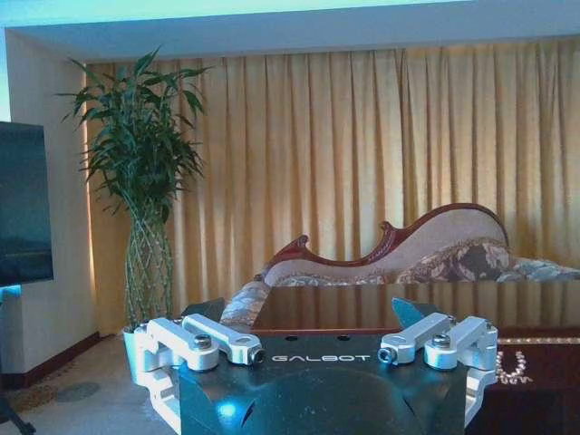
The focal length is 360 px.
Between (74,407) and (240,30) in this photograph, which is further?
(240,30)

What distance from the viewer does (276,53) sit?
2.915 metres

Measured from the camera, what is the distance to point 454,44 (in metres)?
2.817

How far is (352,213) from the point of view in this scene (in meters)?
2.935

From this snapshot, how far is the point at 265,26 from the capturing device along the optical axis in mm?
2318

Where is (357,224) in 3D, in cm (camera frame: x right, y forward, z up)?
(53.7, 293.5, -1.9)

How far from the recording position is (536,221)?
2877mm

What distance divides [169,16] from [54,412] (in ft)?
7.859

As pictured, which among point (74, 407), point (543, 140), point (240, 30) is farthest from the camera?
point (543, 140)

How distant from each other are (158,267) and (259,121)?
4.665 feet

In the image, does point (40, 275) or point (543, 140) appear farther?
point (543, 140)

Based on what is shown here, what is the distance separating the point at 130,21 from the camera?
2165mm

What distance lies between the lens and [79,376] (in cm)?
240.0

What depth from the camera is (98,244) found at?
2993 millimetres

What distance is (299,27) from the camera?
2.353 meters

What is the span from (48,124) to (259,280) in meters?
1.885

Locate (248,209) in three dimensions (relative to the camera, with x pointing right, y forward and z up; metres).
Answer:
(-0.360, 2.974, 0.101)

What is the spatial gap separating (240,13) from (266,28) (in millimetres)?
261

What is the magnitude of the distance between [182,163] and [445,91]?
2.163 meters

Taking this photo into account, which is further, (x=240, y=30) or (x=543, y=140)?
(x=543, y=140)

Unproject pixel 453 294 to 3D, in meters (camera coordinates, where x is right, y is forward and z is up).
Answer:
(0.488, 1.075, -0.218)

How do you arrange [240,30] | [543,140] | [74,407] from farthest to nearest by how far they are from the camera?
1. [543,140]
2. [240,30]
3. [74,407]

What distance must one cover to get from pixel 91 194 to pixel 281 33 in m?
2.001
